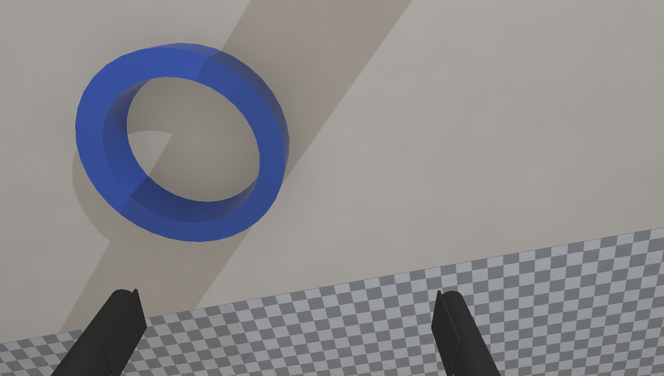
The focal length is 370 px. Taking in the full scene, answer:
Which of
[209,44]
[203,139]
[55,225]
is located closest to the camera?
[209,44]

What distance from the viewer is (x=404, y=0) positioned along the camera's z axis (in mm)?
177

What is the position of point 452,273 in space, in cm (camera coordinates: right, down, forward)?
(39.4, 28.1, 122.2)

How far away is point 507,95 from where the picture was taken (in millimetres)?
197

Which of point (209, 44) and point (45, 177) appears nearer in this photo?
point (209, 44)

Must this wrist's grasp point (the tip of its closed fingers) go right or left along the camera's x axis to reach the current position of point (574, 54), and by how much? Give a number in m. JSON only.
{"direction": "right", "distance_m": 0.136}

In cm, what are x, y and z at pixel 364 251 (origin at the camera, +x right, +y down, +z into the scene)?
(2.1, 4.0, 23.9)

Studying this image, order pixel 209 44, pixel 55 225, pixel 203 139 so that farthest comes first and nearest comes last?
pixel 55 225 > pixel 203 139 > pixel 209 44

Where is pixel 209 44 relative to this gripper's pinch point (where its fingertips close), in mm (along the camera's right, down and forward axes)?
(-47, -109, 66)

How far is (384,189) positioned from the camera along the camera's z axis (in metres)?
0.220

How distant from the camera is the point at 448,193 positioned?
0.221 meters

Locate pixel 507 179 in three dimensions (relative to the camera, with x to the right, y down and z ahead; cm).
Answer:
(10.3, -0.5, 21.8)

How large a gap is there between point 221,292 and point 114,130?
0.123 m

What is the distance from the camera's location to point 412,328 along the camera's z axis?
52.20 inches

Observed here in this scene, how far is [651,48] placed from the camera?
0.187 meters

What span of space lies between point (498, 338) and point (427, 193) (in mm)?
1367

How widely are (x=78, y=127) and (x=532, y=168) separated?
9.42 inches

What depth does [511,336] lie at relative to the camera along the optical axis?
1.348 m

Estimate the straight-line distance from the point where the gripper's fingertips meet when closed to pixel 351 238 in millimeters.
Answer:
119

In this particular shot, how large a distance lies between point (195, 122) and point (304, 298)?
113.7cm

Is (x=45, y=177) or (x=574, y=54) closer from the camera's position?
(x=574, y=54)

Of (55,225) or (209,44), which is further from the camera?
(55,225)

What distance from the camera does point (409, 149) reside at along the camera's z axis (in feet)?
0.686

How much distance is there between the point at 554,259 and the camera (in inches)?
47.34

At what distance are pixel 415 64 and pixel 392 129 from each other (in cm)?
3.5

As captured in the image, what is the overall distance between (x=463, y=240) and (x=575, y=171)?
0.244 feet
